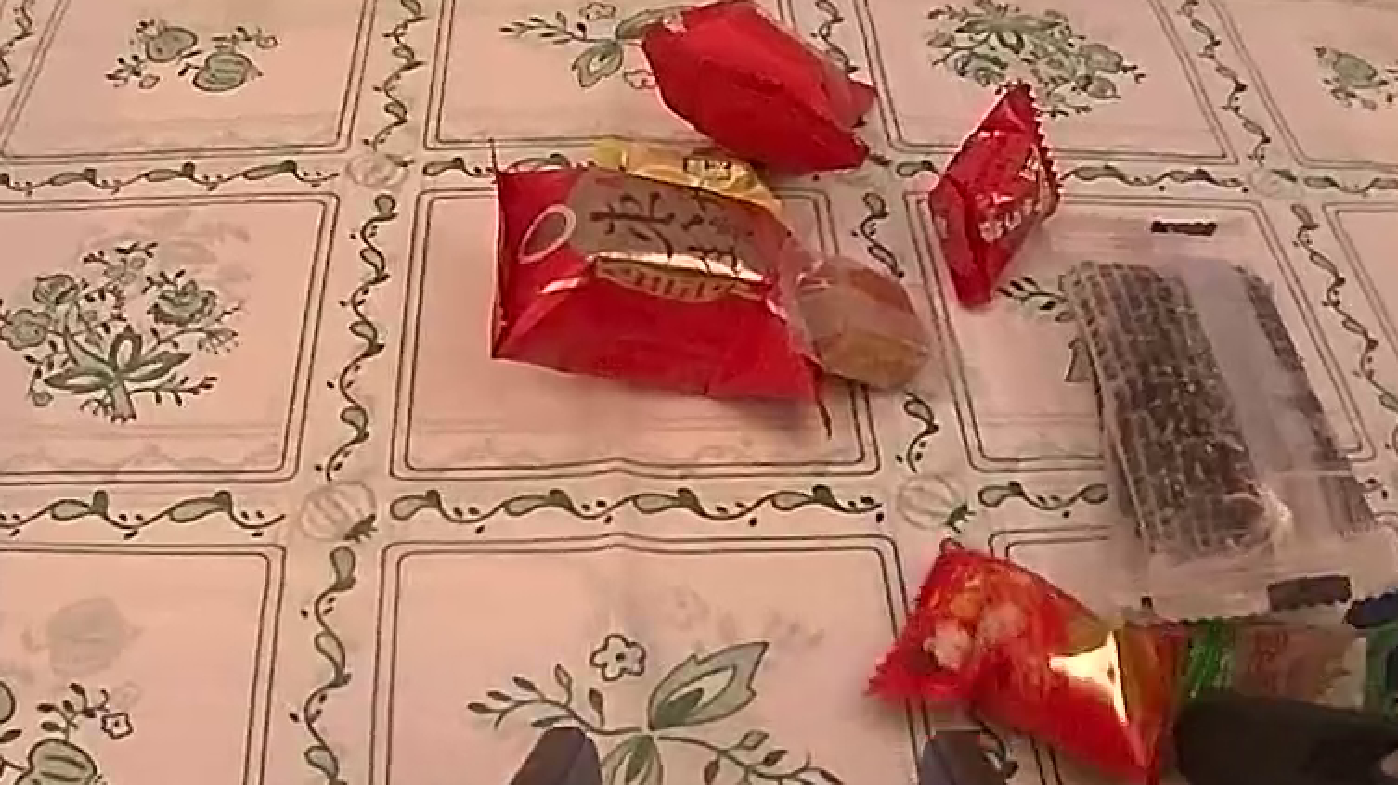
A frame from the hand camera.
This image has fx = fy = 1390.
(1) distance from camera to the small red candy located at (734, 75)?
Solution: About 0.263 m.
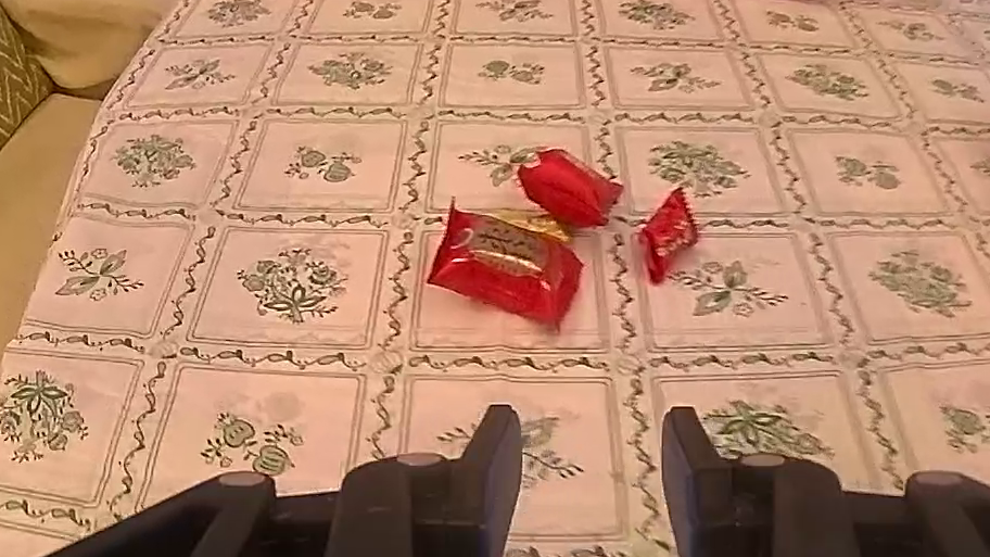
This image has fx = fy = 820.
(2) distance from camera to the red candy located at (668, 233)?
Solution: About 0.375 m.
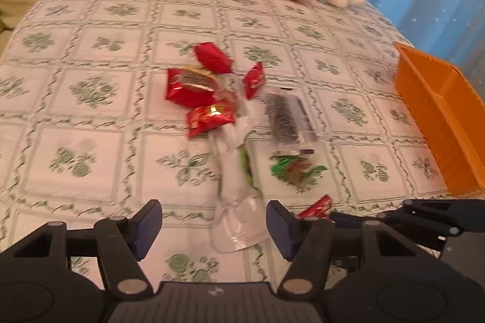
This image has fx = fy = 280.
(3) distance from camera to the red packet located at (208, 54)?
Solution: About 0.298 m.
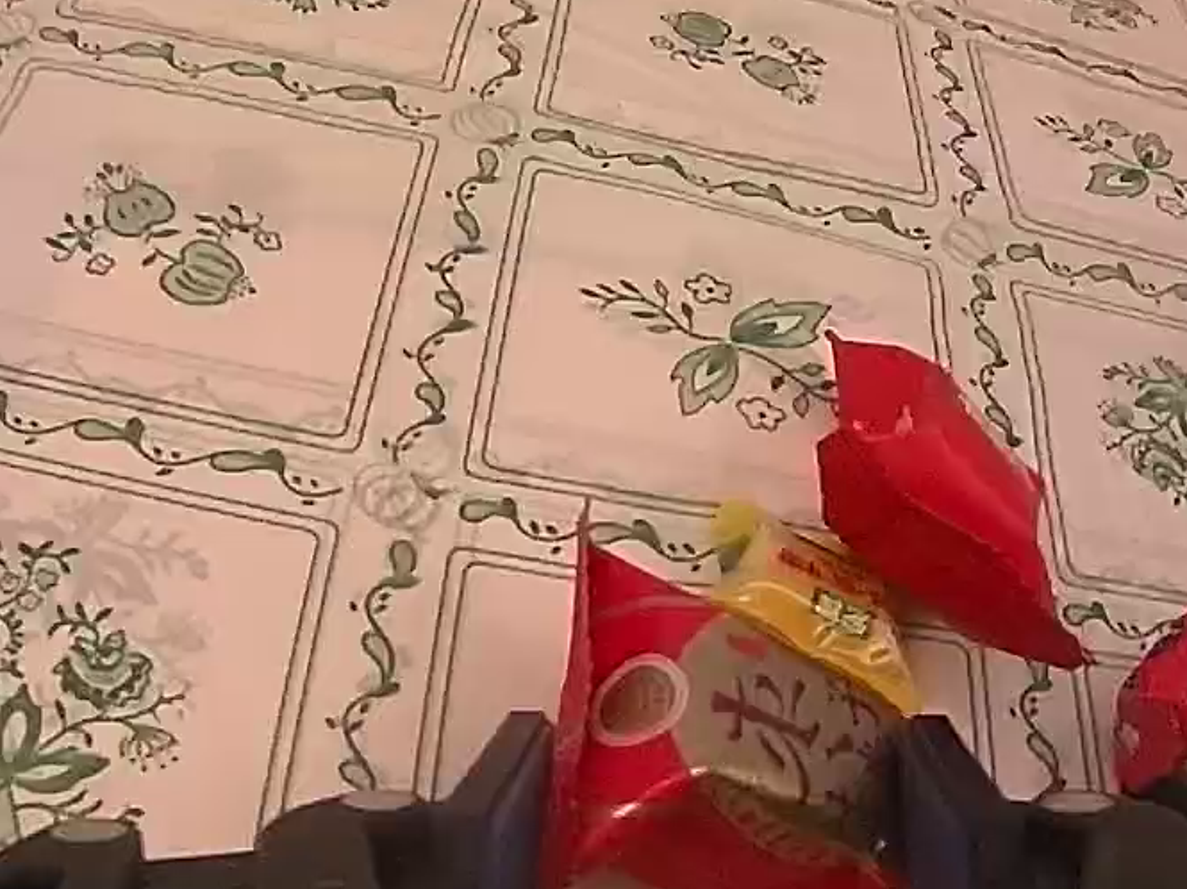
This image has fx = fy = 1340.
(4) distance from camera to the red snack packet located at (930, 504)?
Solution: About 0.183 m.
